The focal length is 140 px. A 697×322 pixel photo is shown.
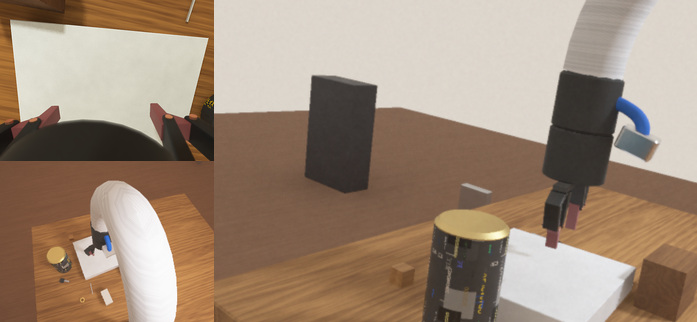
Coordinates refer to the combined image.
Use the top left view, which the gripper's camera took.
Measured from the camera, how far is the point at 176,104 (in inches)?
6.31

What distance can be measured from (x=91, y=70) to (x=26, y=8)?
103 mm

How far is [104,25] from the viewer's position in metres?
0.169

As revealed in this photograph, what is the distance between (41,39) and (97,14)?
0.066 metres

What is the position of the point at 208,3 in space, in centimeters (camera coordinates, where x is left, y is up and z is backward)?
(-11.6, 8.7, -15.7)

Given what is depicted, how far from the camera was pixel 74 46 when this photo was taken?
0.147 meters

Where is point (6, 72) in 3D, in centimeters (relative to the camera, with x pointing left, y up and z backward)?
(12.6, 1.0, -19.0)

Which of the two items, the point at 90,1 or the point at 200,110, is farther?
the point at 200,110

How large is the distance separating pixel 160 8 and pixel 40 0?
0.124 metres

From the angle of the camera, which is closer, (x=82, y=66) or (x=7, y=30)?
(x=82, y=66)

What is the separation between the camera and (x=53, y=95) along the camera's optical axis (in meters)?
0.163

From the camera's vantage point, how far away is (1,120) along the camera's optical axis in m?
0.209

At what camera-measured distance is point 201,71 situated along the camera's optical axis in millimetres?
179

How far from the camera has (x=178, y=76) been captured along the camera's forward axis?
0.151 metres

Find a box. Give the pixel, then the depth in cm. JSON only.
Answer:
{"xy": [104, 72], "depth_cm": 15.3}

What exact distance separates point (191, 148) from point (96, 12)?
0.763 feet

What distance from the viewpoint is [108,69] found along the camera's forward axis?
0.499 ft
